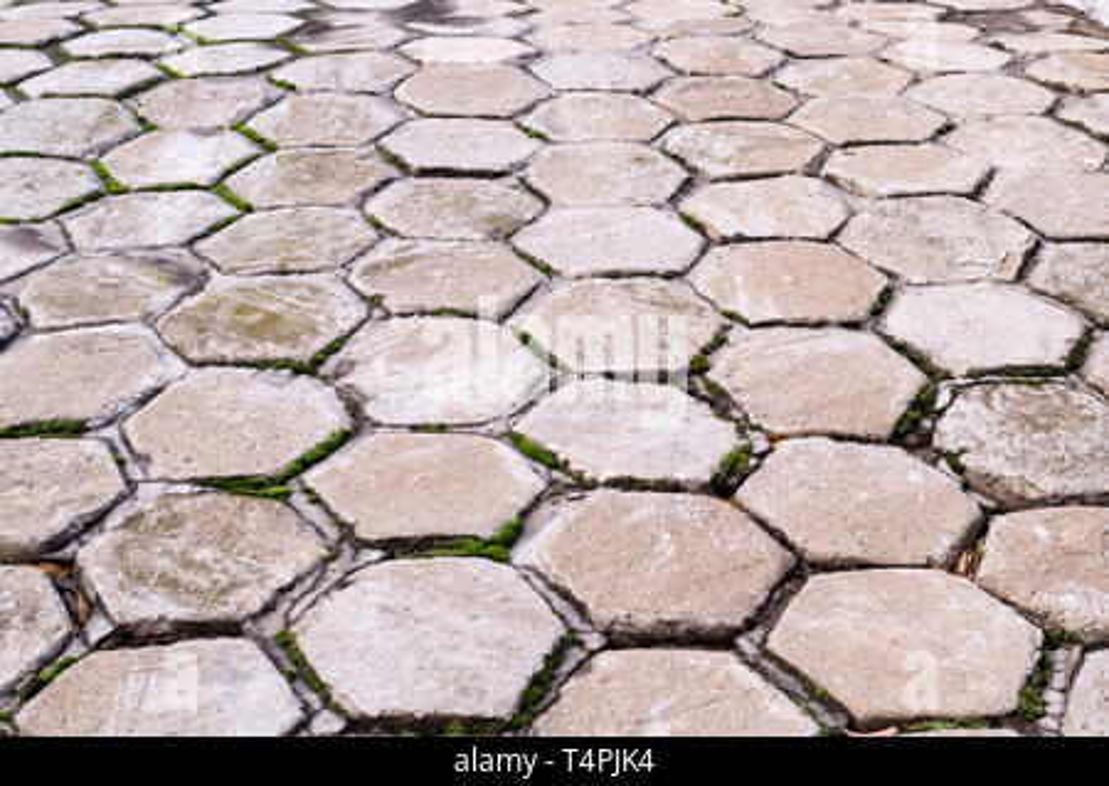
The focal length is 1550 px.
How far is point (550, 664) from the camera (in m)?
1.40
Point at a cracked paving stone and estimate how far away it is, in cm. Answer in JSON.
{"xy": [166, 693], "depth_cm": 136.6}
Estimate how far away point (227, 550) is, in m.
1.52
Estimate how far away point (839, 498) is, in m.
1.59
